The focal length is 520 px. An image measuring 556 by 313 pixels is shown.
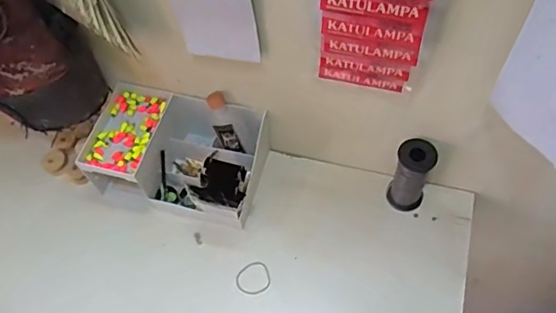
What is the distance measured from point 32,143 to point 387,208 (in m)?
0.550

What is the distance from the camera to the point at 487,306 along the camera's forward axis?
116.1cm

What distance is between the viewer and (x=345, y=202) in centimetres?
75.1

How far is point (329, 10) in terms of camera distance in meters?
0.499

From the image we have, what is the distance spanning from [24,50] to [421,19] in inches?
17.45

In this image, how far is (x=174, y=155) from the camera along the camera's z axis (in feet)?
2.604

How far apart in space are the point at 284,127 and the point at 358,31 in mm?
270

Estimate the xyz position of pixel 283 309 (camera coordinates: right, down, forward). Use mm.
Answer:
(7, 200, 680)

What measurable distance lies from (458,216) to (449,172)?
64 millimetres

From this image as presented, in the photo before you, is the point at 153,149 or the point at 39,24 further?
the point at 153,149

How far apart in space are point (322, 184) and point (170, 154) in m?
0.235

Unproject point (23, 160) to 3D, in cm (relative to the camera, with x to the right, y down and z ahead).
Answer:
(-39.2, 0.7, 79.9)

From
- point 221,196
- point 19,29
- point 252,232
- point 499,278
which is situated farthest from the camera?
point 499,278

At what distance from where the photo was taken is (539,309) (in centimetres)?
109.6

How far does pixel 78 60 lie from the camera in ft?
2.300

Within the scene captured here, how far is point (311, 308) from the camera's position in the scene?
2.235ft

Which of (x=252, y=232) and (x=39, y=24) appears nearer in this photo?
(x=39, y=24)

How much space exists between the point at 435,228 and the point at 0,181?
2.128ft

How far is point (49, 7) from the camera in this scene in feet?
1.993

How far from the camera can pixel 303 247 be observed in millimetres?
724

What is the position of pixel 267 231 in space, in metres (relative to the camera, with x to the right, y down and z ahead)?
(-0.014, 0.107, 0.736)

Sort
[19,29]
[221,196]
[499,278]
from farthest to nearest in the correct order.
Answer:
[499,278], [221,196], [19,29]

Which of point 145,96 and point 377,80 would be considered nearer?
point 377,80
